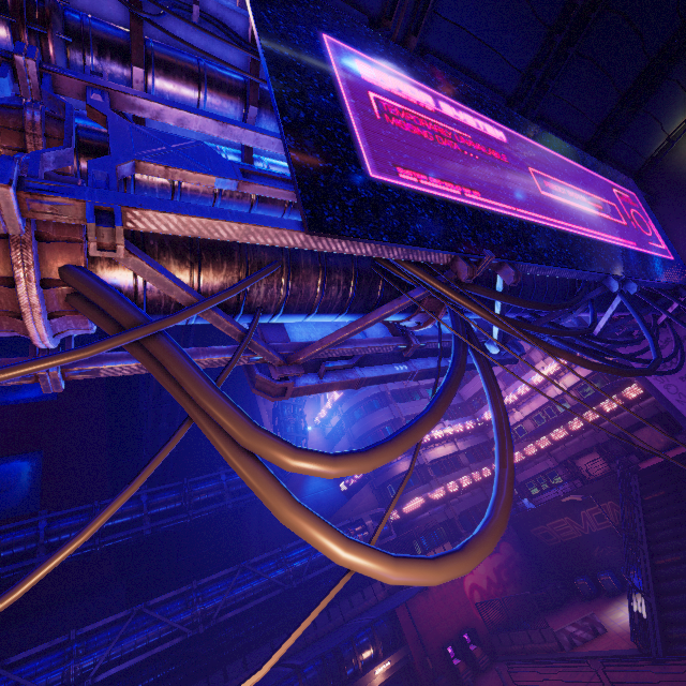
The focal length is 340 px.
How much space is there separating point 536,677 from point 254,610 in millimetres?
15152

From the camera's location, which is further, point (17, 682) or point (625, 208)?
point (17, 682)

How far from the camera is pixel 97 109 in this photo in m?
3.27

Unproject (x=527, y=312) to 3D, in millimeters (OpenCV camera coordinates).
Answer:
(4030, -666, 7477)

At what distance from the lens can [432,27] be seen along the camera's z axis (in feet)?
22.0

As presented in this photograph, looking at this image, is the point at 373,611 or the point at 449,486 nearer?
the point at 373,611

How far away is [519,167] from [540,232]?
165 centimetres

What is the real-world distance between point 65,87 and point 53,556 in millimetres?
4225

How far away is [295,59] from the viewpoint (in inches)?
166

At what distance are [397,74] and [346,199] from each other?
346 cm

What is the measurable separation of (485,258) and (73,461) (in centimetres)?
3807

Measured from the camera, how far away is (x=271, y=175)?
4070 millimetres

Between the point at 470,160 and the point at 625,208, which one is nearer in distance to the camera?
the point at 470,160

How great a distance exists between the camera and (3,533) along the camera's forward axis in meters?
19.0

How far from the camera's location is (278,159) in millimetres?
7109

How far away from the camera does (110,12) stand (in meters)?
4.68

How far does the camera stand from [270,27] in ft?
13.8

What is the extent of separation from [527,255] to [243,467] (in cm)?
525

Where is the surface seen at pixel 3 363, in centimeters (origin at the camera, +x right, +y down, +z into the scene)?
(-323, 20, 327)

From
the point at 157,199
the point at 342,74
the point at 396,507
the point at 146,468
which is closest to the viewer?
the point at 146,468

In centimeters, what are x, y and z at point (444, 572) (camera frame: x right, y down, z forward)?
(79, 180, 268)

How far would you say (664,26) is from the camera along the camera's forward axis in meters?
8.83

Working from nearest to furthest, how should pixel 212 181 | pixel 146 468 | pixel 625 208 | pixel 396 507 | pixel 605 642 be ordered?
1. pixel 146 468
2. pixel 212 181
3. pixel 625 208
4. pixel 605 642
5. pixel 396 507
